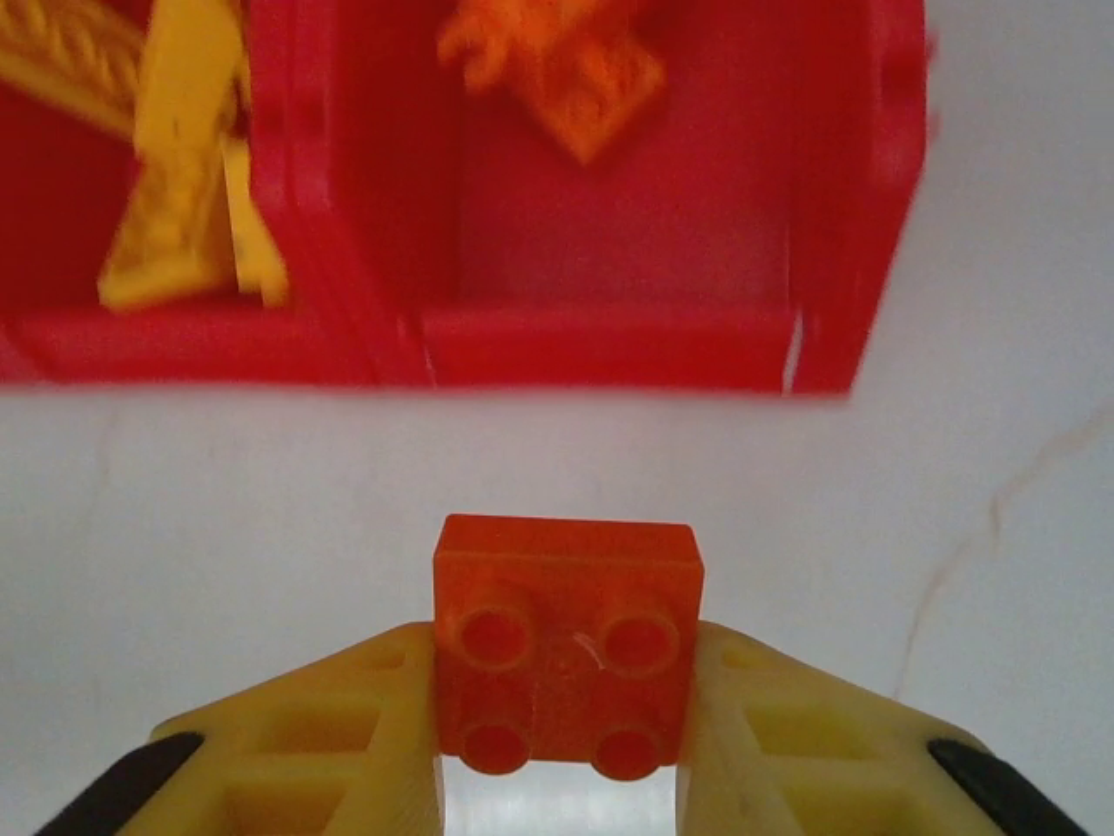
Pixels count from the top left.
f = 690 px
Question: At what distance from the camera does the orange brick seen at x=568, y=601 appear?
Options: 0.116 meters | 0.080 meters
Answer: 0.080 meters

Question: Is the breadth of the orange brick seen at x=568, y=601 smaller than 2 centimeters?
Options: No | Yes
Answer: No

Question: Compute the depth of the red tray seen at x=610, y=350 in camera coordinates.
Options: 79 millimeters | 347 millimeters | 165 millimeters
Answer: 165 millimeters

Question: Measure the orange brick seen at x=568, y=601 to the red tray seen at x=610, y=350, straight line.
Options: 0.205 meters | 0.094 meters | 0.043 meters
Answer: 0.094 meters

